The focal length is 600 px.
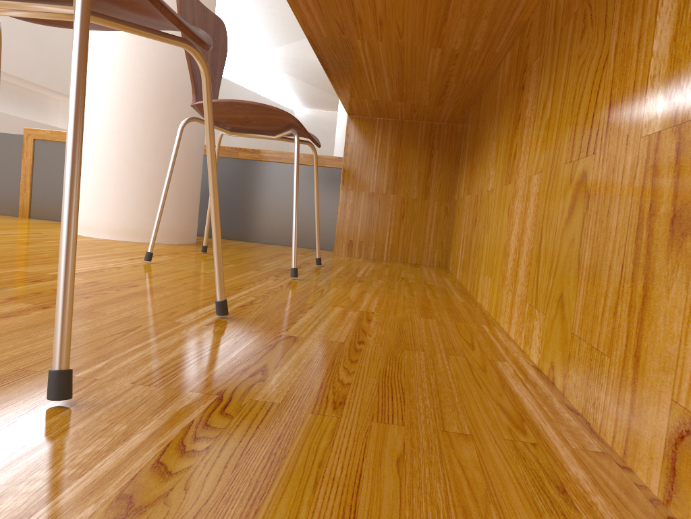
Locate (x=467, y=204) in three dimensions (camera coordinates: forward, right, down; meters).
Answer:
(1.83, 0.37, -0.17)

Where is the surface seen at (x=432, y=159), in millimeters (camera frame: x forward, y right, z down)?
(2319, 336, -386)

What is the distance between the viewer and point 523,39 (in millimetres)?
1123

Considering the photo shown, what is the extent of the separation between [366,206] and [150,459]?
2019mm

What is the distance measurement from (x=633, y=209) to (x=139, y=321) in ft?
1.94

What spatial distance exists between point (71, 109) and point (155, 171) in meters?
1.63

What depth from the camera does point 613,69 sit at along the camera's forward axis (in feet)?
1.91

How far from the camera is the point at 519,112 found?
3.54ft

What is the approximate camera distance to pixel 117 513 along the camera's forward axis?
308 millimetres

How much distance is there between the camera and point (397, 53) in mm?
1407

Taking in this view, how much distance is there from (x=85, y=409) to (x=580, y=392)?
440 mm

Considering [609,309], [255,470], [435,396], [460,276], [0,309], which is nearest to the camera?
[255,470]

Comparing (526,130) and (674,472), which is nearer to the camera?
(674,472)

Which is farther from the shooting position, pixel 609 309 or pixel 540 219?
pixel 540 219

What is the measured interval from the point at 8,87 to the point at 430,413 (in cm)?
467

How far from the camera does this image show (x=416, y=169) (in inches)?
91.7

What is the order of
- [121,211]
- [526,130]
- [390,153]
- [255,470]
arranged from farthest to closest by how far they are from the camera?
[390,153]
[121,211]
[526,130]
[255,470]

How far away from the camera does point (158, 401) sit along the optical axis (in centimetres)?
48

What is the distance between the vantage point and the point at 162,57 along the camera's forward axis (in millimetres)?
2003

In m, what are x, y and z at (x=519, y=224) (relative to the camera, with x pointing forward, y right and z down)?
(0.97, 0.28, -0.06)

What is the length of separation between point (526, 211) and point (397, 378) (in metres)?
0.43

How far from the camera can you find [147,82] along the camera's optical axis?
78.4 inches

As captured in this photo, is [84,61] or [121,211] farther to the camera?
[121,211]
